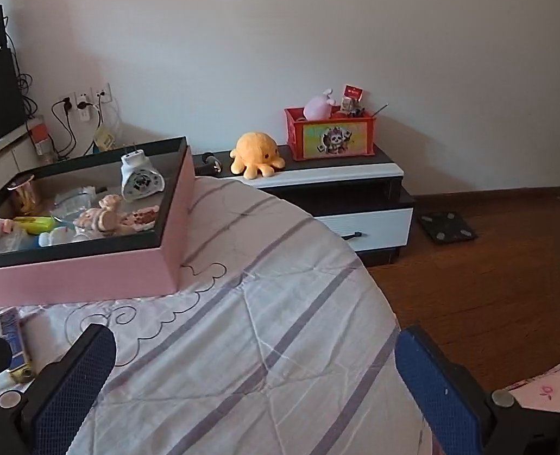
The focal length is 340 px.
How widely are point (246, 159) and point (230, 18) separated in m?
0.592

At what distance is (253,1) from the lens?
3.616 feet

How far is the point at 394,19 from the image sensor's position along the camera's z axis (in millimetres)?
1193

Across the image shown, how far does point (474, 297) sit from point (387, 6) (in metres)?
1.254

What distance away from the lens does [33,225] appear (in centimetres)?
32.7

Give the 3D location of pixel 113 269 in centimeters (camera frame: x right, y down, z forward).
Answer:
(-12.7, 3.2, 23.4)

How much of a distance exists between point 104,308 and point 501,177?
210.8cm

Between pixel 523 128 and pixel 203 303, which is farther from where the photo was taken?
pixel 523 128

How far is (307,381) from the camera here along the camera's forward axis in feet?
0.598

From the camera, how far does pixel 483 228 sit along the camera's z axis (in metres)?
1.535

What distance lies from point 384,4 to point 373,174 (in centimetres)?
77.9

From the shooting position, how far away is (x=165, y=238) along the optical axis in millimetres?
246

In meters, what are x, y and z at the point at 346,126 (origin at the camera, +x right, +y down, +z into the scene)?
(0.255, -0.382, 1.215)

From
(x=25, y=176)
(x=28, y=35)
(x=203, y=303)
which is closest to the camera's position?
(x=203, y=303)

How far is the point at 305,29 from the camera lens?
46.79 inches

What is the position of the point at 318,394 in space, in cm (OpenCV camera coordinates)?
(2.4, 9.5, 17.5)

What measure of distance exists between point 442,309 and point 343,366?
1110mm

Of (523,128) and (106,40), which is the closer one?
(106,40)

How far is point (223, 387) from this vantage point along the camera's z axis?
181 millimetres

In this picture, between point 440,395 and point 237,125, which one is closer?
point 440,395

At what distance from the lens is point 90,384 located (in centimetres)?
8.2

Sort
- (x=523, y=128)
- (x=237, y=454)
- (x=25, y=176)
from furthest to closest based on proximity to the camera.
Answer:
(x=523, y=128) → (x=25, y=176) → (x=237, y=454)

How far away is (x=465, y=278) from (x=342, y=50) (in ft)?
3.527
